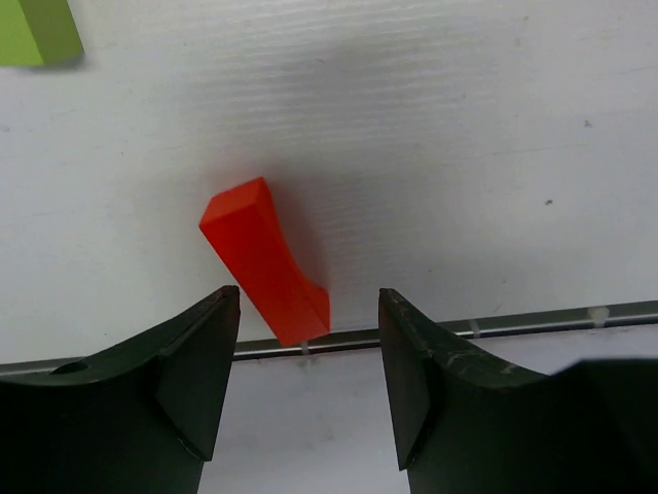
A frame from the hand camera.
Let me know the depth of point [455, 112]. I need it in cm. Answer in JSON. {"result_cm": 15.4}
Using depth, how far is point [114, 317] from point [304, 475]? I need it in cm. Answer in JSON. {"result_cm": 19.1}
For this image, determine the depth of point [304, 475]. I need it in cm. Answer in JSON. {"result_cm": 30.7}
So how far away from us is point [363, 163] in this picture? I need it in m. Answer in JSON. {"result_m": 0.166}
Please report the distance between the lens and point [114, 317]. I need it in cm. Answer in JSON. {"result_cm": 21.8}
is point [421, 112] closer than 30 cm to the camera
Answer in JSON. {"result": true}
